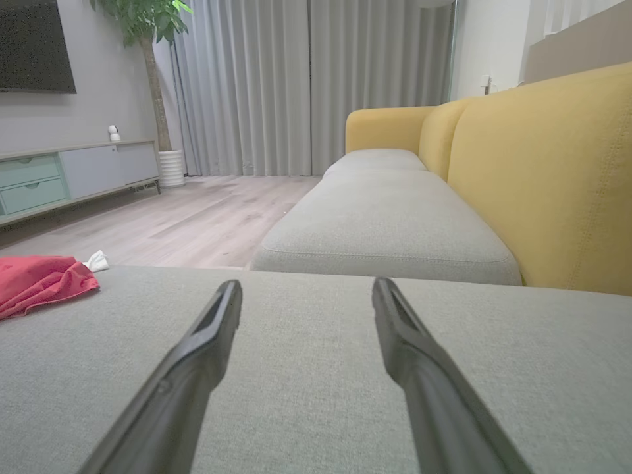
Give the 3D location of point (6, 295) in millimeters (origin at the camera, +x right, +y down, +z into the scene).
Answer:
(-385, 72, 372)

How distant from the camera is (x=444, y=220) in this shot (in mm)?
792

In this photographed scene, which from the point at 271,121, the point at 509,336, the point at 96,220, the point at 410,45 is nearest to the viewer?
the point at 509,336

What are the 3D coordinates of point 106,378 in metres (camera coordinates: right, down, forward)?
(-0.187, 0.126, 0.270)

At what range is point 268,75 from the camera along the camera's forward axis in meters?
3.765

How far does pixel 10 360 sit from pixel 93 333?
0.077 metres

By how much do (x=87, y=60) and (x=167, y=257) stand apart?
2.295 meters

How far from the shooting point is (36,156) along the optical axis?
6.420 ft

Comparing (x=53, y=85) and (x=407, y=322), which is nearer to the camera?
(x=407, y=322)

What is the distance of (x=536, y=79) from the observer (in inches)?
57.86

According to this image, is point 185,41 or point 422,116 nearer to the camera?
point 422,116

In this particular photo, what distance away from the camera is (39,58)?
2237mm

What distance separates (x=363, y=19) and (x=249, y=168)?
2008 millimetres

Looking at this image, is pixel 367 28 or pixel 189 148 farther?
pixel 189 148

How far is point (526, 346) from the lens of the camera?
1.014ft

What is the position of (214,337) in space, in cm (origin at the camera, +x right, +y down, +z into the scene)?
(-2.6, 2.6, 8.2)

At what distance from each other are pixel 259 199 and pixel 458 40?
2294 millimetres

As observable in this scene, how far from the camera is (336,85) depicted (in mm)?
3679

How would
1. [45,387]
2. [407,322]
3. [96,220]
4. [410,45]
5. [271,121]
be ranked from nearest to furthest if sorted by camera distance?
[407,322], [45,387], [96,220], [410,45], [271,121]

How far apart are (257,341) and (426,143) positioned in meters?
2.168

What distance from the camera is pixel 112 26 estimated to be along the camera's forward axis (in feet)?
9.729

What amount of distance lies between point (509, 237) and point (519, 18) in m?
1.516

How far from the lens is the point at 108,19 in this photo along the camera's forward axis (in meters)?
2.922
